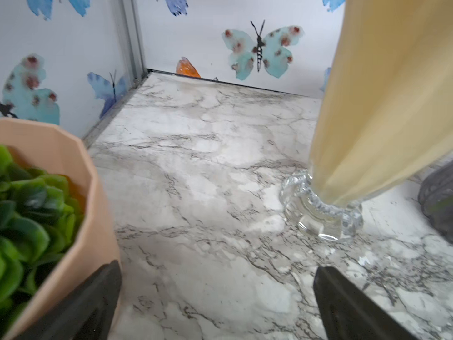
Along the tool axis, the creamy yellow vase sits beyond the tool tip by 4 cm.
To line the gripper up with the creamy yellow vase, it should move 10 cm to the right and 7 cm up.
